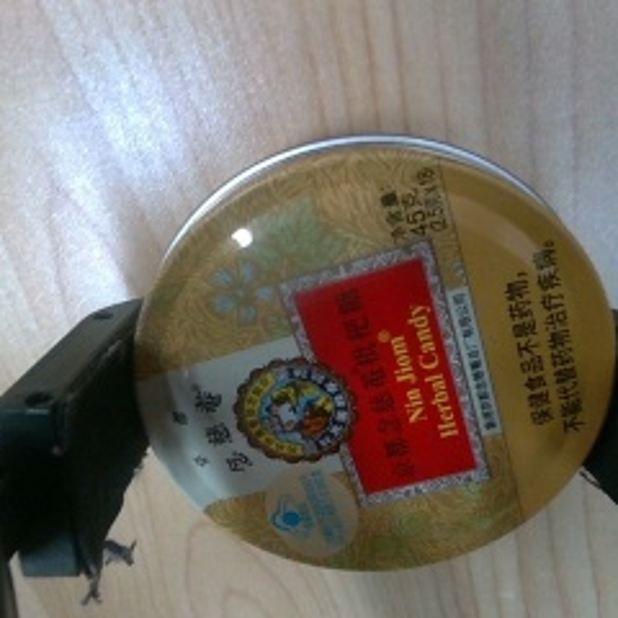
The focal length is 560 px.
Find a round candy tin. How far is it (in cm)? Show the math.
Pixel: (377, 328)
Opposite edges: (137, 352), (614, 352)
Apparent size = 614 − 137 = 477 px
True size ≈ 6.4 cm
Distance from the camera = focal length × true size / apparent size = 560 × 6.4 / 477 = 7.5 cm
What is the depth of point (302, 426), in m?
0.078
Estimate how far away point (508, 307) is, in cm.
7.1
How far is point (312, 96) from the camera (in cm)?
8.9
